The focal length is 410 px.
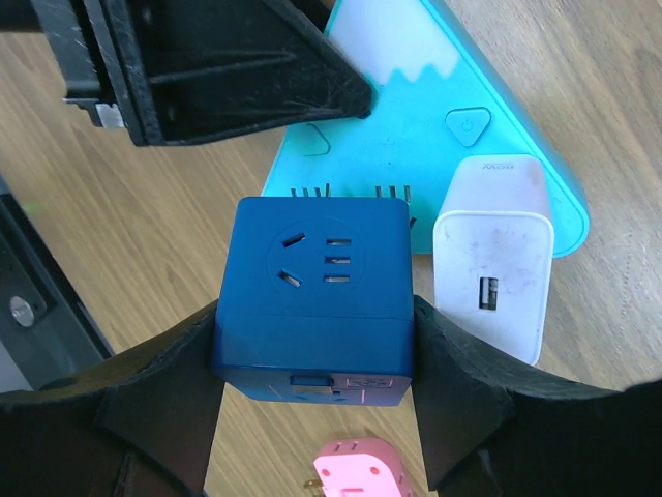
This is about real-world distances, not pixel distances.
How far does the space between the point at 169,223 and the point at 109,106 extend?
15.8 centimetres

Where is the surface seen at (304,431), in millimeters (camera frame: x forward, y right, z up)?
(283, -20, -125)

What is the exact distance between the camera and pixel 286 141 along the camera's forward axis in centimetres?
18.2

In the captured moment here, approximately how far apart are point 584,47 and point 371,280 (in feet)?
0.43

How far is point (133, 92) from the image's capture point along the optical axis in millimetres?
122

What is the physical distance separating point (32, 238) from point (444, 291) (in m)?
0.38

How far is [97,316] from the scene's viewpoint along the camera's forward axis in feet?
1.12

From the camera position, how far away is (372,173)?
172 mm

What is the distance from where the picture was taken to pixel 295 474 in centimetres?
29.9

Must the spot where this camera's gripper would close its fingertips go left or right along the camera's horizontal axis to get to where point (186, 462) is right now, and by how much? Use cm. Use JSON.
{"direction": "left", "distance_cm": 3.1}

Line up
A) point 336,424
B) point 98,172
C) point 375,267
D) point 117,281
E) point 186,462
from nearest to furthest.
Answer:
1. point 186,462
2. point 375,267
3. point 336,424
4. point 98,172
5. point 117,281

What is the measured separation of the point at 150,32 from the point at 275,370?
4.20 inches

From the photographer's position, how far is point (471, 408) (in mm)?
79

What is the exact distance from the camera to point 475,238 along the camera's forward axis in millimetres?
112

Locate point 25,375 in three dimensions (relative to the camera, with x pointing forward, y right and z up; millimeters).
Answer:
(415, -316, -127)

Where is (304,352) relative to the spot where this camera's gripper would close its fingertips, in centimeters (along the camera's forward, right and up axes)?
(-3.3, -0.3, -1.0)

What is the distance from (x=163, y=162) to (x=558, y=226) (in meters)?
0.23

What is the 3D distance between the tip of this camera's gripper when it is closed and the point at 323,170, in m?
0.06

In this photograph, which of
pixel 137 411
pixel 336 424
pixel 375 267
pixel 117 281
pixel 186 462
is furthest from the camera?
pixel 117 281

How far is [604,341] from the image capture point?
190mm

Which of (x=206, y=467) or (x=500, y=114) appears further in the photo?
(x=500, y=114)

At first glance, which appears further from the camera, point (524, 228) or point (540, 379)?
point (524, 228)

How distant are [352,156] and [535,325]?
0.317 feet

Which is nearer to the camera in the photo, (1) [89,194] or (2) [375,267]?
(2) [375,267]

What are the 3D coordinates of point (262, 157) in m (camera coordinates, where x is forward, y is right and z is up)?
(0.235, -0.041, 0.054)

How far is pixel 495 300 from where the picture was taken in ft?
0.39

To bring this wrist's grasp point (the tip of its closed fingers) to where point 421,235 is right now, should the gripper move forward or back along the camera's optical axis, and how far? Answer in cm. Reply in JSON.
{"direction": "forward", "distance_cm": 2.8}
